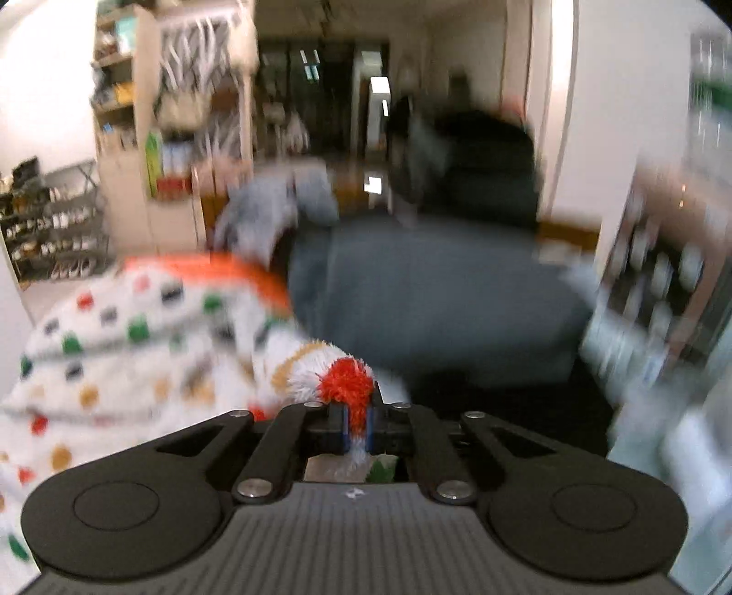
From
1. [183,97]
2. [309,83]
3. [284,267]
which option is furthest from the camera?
[309,83]

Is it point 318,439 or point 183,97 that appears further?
point 183,97

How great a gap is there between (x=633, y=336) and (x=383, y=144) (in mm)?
5166

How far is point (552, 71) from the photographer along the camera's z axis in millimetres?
1804

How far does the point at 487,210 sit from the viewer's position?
435mm

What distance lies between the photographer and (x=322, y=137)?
4568 millimetres

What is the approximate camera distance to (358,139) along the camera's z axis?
15.959ft

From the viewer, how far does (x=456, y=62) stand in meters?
3.317

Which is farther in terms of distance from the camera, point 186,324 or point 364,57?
point 364,57

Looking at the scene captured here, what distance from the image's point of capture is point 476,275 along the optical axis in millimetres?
287

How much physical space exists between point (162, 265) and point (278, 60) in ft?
15.897

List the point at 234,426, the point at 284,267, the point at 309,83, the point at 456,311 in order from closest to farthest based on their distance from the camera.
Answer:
the point at 234,426 < the point at 456,311 < the point at 284,267 < the point at 309,83

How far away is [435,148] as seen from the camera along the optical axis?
42.8 cm

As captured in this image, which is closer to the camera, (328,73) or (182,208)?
(182,208)

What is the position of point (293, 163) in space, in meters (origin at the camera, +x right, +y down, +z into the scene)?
(-0.610, -1.422, 3.139)

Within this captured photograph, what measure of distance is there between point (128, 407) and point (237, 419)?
34.1cm

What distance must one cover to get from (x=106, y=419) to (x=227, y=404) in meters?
0.181

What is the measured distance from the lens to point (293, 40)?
372.4 cm

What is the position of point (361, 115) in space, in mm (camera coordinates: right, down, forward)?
(107, -2960, 4692)

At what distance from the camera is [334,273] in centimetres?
26.4

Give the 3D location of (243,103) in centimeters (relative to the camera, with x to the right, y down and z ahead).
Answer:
(-81.6, -149.4, 209.7)

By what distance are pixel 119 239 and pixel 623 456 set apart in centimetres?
312.7

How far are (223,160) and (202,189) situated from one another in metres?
0.256
